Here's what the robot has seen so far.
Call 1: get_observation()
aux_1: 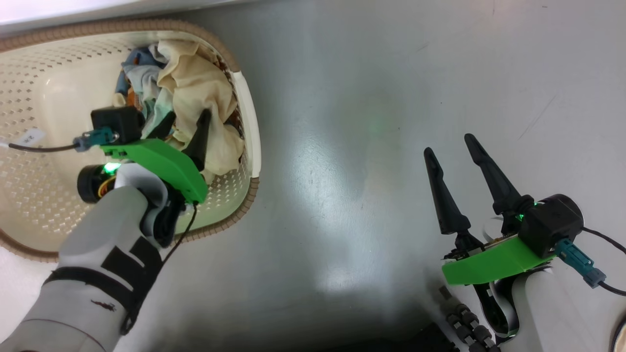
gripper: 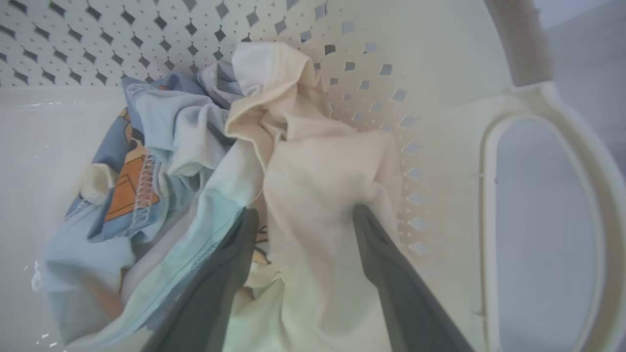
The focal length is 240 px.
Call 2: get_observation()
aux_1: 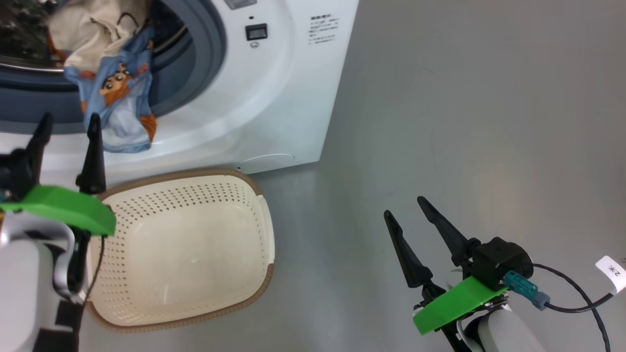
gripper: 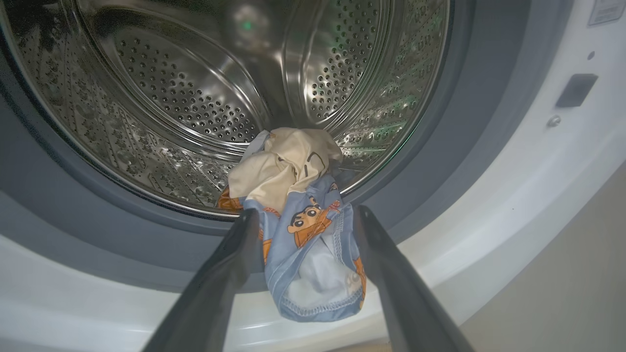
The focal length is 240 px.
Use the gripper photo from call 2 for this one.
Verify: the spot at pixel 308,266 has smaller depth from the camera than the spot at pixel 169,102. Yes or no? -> yes
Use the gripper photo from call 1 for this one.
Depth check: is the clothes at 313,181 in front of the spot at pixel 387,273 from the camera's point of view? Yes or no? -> no
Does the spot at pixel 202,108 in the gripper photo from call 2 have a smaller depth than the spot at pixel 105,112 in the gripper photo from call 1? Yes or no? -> no
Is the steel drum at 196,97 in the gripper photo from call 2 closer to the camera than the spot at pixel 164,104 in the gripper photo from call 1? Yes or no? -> no
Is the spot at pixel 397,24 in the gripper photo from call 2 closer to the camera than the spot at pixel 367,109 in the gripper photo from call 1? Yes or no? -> no
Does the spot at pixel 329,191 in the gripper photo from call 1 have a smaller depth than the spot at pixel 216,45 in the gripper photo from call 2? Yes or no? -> yes
